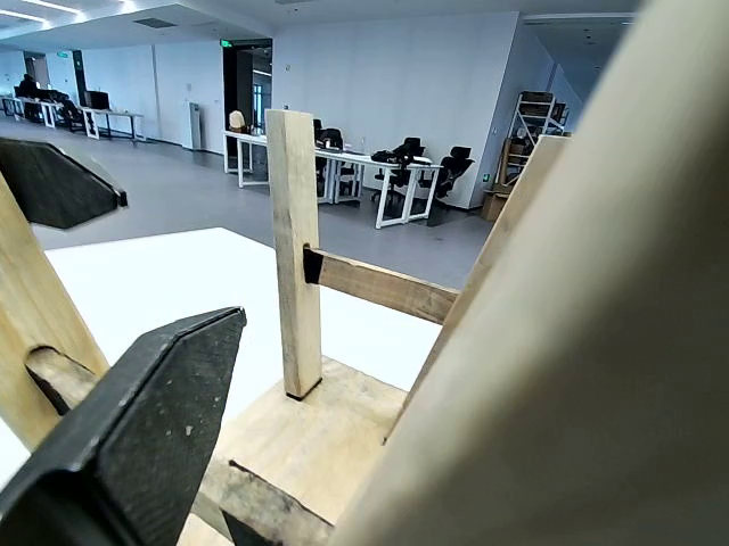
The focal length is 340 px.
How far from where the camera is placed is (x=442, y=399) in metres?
0.075

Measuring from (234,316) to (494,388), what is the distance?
0.077 metres

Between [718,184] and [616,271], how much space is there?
0.016 metres

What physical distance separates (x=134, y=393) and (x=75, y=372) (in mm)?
92

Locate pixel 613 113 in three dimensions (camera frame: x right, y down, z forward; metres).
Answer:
(0.048, -0.035, 0.066)

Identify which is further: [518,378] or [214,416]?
[214,416]

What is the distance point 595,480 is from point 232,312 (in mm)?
95

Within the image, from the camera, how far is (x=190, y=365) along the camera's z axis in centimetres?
7.4

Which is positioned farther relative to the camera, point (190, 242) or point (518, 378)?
point (190, 242)

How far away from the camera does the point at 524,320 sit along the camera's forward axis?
0.213 feet

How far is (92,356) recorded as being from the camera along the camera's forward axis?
145 millimetres

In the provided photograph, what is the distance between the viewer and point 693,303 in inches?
1.72

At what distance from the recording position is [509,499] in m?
0.060

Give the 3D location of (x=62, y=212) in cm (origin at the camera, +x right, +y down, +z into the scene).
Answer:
(-10.3, -2.9, 11.9)

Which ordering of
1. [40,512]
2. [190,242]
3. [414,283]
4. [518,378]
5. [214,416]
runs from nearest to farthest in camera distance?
[40,512], [518,378], [214,416], [414,283], [190,242]

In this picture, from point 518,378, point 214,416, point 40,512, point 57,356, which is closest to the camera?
point 40,512

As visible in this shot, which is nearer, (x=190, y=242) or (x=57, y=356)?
(x=57, y=356)

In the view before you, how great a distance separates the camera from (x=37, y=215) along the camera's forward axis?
0.122 meters

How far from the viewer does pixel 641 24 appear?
6.8 centimetres

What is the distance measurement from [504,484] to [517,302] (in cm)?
3.3

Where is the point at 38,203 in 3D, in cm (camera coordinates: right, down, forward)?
(-11.3, -3.2, 12.1)

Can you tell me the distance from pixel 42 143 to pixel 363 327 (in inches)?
14.05

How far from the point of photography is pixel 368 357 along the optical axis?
378mm
